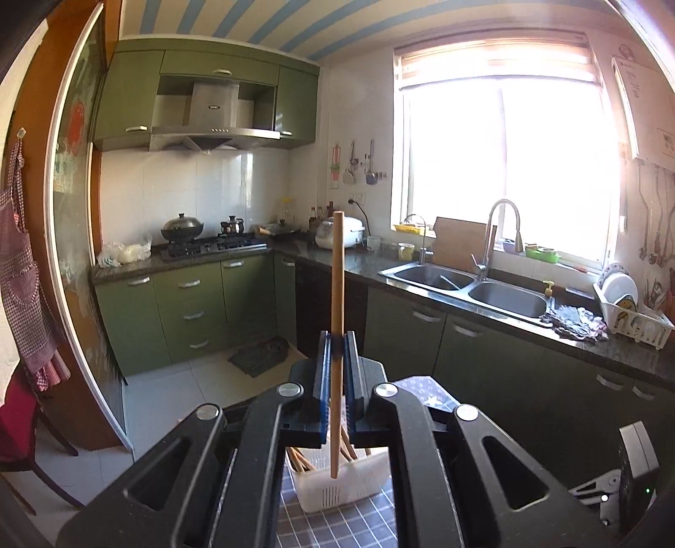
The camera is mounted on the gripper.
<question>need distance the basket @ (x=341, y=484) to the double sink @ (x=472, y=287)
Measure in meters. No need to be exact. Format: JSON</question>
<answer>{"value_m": 1.0}</answer>
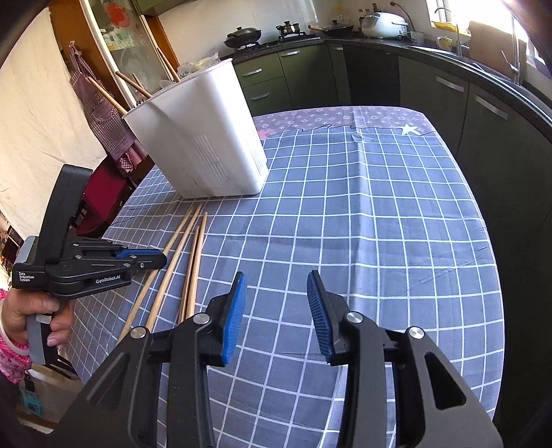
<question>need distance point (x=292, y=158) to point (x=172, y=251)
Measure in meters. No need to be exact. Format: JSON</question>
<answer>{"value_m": 0.2}</answer>
